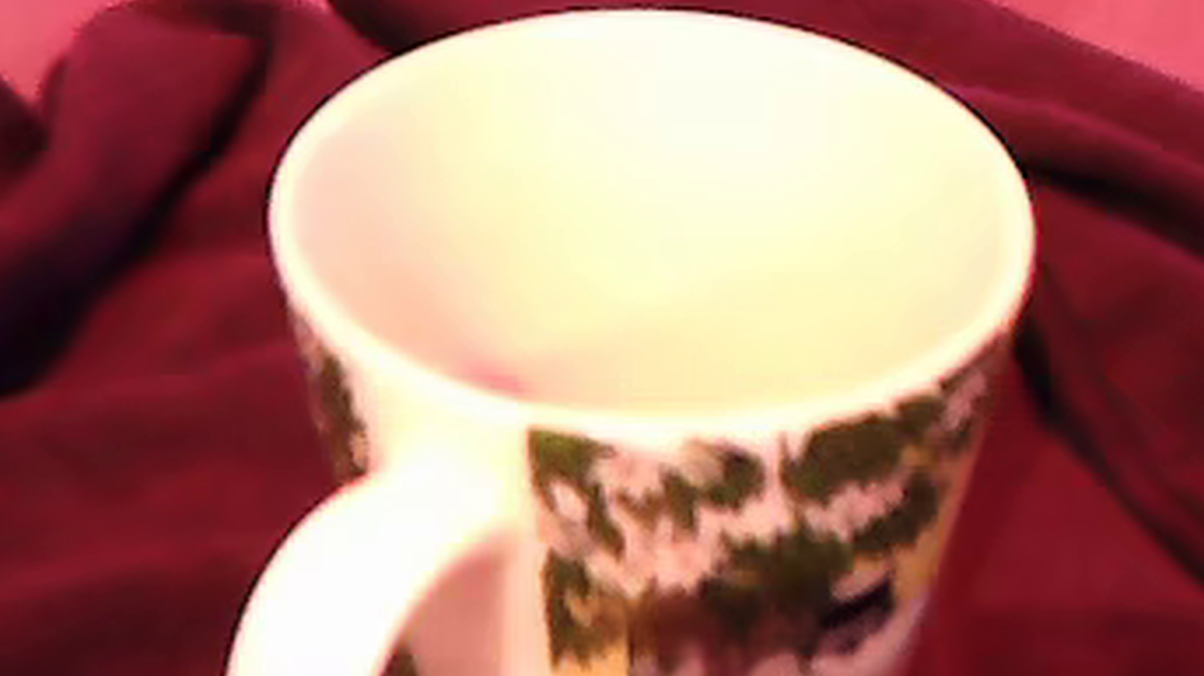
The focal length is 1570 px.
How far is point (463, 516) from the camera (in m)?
0.151
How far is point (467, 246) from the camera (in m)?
0.201
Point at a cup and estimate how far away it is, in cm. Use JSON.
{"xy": [652, 288], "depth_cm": 21.6}
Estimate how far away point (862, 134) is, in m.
0.194
